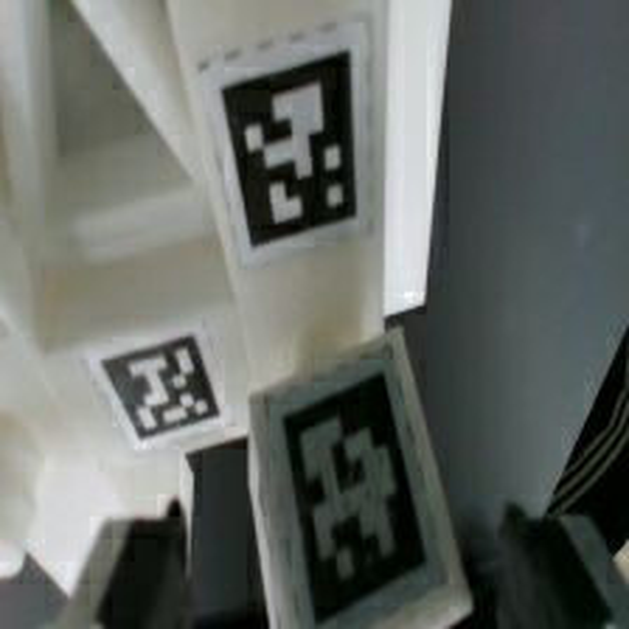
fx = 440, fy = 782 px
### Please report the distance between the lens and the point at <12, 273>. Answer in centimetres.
8.3 centimetres.

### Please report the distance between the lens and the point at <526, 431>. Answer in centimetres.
36.9 centimetres.

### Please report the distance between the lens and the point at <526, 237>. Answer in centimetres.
25.4 centimetres.

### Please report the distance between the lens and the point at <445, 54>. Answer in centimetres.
15.2 centimetres.

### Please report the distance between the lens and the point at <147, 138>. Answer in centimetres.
9.1 centimetres.

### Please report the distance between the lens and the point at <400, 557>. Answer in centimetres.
7.5 centimetres.

